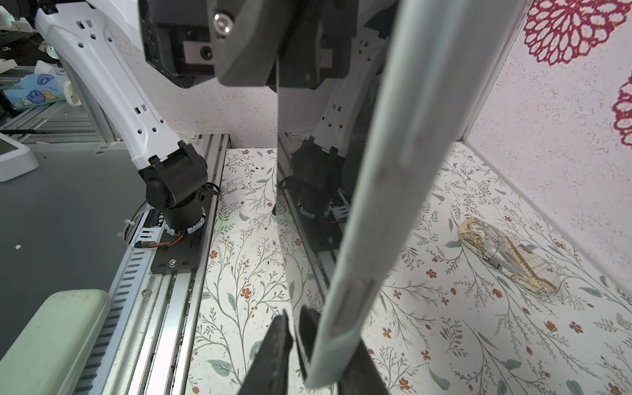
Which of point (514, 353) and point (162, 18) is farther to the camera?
point (514, 353)

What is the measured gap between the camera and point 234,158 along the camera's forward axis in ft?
2.08

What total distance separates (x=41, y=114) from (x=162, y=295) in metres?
0.74

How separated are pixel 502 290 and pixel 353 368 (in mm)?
487

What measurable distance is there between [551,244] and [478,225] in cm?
17.1

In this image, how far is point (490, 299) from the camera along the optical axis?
16.75 inches

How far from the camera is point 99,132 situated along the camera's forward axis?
0.62 m

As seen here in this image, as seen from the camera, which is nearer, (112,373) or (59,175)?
(112,373)

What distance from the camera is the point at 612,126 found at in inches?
18.92

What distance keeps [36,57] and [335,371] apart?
51.58 inches

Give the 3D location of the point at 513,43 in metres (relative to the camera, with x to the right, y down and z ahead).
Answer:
(0.511, -0.374, 0.646)

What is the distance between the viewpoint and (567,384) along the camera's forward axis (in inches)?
13.76

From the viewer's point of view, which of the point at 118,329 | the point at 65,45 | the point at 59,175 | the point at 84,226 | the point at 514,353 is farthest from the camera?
the point at 59,175

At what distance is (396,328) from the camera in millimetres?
381

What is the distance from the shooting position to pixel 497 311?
1.355 ft

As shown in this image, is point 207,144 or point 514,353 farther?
point 207,144

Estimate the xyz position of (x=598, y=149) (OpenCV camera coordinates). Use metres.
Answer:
(0.557, -0.089, 0.504)

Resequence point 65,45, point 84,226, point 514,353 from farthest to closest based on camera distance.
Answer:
1. point 84,226
2. point 514,353
3. point 65,45

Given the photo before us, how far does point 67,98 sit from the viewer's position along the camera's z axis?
0.73 meters

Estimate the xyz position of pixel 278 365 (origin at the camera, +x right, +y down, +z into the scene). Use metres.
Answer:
(-0.010, 0.042, 0.071)

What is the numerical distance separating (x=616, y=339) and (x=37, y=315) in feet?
2.60

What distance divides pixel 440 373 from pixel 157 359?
1.188 feet

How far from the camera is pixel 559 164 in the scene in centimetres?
57.2
